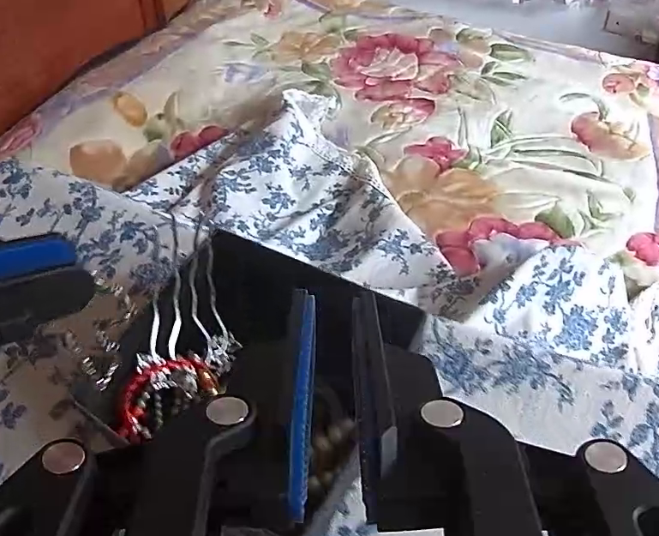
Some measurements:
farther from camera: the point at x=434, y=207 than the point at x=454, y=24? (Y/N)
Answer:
N
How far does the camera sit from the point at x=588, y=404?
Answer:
roughly 27.0 centimeters
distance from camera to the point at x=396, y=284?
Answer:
roughly 65.9 centimeters
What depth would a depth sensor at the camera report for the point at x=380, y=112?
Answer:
roughly 94.2 centimeters
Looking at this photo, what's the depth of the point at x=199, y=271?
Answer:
roughly 28.2 centimeters
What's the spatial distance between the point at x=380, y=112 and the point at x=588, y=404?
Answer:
roughly 76.8 centimeters
